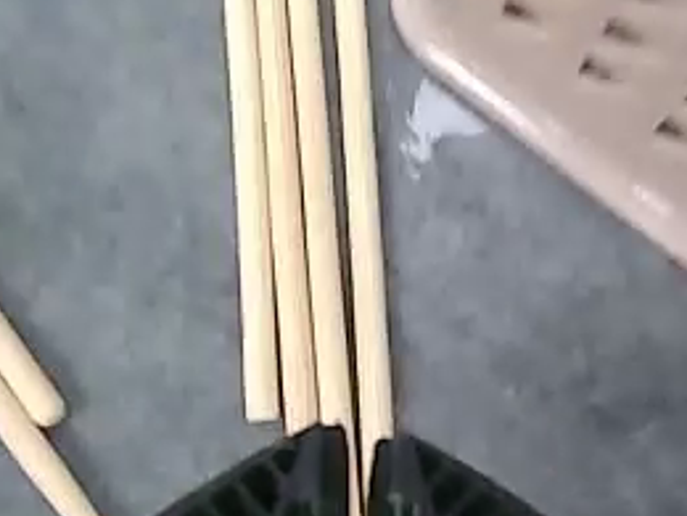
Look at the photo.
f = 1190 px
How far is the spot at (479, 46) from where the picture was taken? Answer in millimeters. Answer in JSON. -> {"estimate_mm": 208}
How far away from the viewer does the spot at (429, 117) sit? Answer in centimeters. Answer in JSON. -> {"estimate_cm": 22}
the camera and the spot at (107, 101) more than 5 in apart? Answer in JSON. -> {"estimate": true}
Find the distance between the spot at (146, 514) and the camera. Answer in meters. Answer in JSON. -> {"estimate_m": 0.20}
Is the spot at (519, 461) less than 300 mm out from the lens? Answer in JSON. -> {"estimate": true}
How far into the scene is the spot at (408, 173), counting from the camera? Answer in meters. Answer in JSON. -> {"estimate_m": 0.22}
